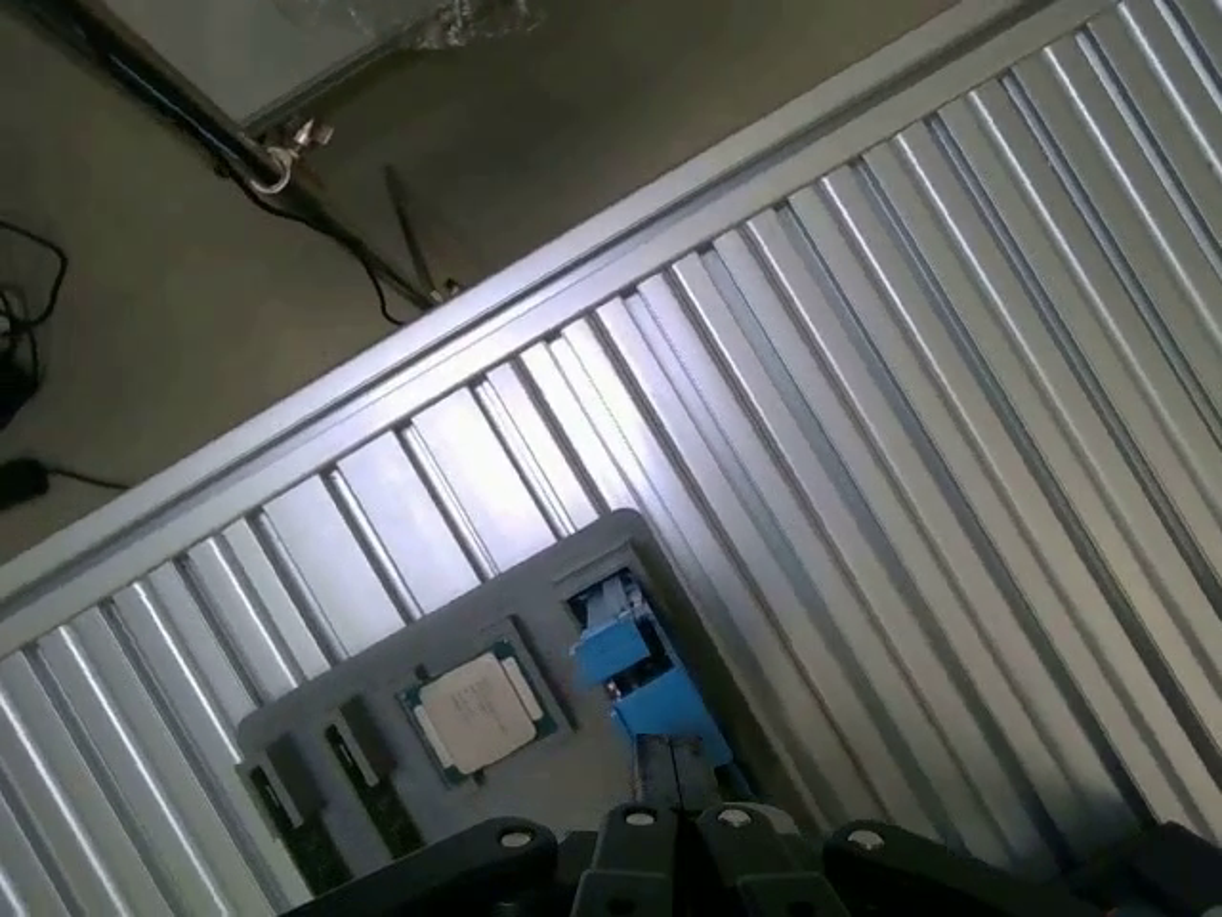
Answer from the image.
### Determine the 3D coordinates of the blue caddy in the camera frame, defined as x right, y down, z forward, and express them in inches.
(0.1, 1.7, 6.9)

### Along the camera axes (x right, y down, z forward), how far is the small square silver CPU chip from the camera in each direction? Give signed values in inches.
(-2.1, 4.0, 12.4)

